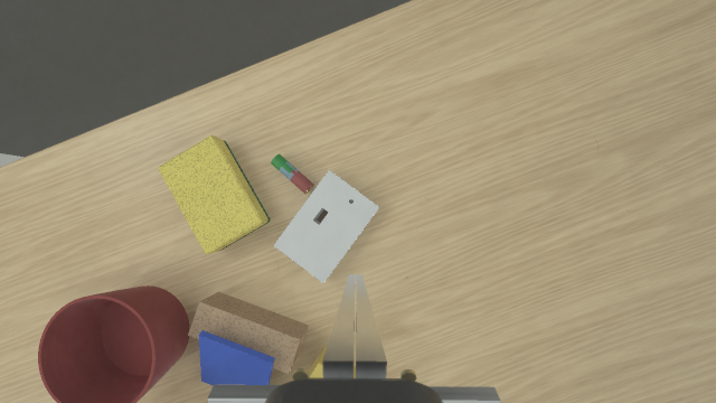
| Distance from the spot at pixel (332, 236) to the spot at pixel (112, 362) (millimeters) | 279 |
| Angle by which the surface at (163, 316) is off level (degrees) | 84 |
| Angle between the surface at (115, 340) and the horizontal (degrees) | 0 |
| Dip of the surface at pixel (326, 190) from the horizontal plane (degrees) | 0 |
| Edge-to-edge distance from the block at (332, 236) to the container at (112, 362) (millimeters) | 124 |
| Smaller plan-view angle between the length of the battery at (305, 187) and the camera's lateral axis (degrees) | 42 |
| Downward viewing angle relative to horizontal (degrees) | 87 |
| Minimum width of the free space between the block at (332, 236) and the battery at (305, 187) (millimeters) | 6 |
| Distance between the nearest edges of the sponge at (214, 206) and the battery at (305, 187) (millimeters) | 32 |
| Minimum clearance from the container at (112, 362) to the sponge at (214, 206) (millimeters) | 67 |
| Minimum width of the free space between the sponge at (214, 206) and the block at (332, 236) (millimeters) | 23 |
